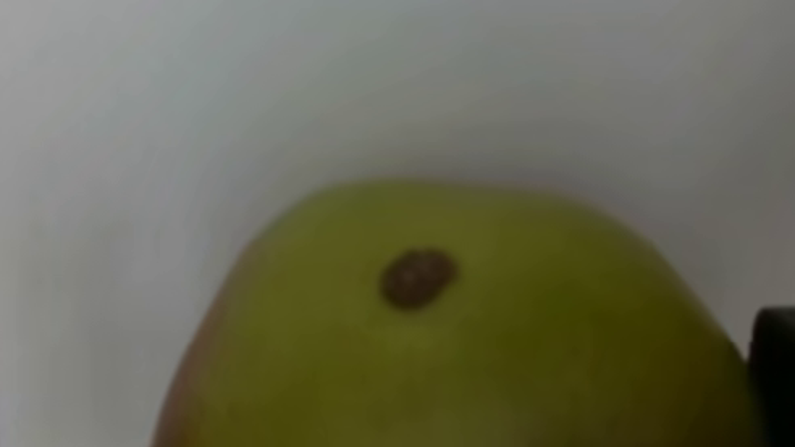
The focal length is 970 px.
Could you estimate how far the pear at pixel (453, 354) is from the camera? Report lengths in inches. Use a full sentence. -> The pear at pixel (453, 354) is at a depth of 3.7 inches.
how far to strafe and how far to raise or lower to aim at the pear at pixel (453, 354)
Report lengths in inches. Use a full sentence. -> For the TCP to aim directly at the pear at pixel (453, 354), the required in-plane correction is 0.3 inches right and 0.7 inches up.
